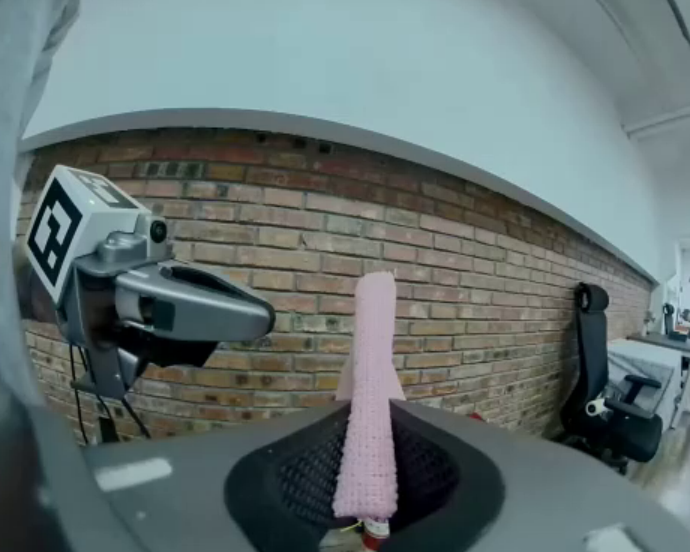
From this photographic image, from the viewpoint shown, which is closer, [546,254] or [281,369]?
[281,369]

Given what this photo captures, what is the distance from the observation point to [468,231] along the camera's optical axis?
763mm

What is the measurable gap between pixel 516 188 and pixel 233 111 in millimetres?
915

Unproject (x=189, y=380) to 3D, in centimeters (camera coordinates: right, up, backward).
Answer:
(-47.3, -30.1, -58.1)

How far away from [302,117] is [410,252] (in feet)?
1.637

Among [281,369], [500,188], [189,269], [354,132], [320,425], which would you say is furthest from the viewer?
[500,188]

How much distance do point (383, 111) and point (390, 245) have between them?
38.8cm

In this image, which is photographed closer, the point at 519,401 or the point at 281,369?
the point at 281,369

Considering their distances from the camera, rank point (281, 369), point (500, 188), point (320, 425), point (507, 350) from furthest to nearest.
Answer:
1. point (507, 350)
2. point (500, 188)
3. point (281, 369)
4. point (320, 425)

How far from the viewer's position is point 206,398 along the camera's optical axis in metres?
0.589

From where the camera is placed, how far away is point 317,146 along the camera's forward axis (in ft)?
2.156

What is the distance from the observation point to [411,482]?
0.063 metres

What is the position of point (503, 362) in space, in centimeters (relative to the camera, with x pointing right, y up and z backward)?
(68.6, -37.5, -80.2)

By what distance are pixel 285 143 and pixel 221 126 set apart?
0.194 metres

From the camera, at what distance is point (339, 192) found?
67.2cm

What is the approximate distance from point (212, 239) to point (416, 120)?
0.660 metres

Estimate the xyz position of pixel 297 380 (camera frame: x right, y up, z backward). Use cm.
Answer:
(-14.8, -31.2, -64.3)

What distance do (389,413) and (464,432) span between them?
3.3cm

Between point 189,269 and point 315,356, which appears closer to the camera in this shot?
point 189,269

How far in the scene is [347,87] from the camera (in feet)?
1.694

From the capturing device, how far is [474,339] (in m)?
0.768

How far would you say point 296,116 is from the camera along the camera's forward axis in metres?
0.505

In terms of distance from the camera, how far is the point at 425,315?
0.726m
